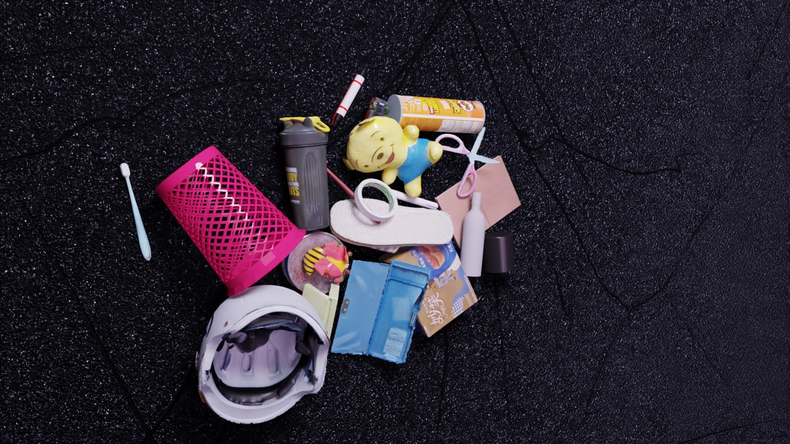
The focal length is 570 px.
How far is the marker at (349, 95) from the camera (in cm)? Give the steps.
Edges: (364, 69), (332, 128)
Real size across the line of sight ≈ 14.0 cm
Apparent size = √((364 - 332)² + (128 - 69)²) = 67 px
Depth = focal length × real size / apparent size = 570 × 14.0 / 67 = 119.1 cm
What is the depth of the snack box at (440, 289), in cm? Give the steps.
Edges: (387, 253), (432, 335)
Real size across the line of sight ≈ 21.3 cm
Apparent size = √((432 - 387)² + (335 - 253)²) = 94 px
Depth = focal length × real size / apparent size = 570 × 21.3 / 94 = 129.2 cm
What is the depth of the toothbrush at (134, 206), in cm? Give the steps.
Edges: (123, 162), (148, 260)
Real size across the line of sight ≈ 18.2 cm
Apparent size = √((148 - 123)² + (260 - 162)²) = 101 px
Depth = focal length × real size / apparent size = 570 × 18.2 / 101 = 102.7 cm
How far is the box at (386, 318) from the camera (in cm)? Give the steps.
Edges: (394, 260), (368, 355)
Real size across the line of sight ≈ 21.0 cm
Apparent size = √((394 - 368)² + (355 - 260)²) = 98 px
Depth = focal length × real size / apparent size = 570 × 21.0 / 98 = 122.1 cm
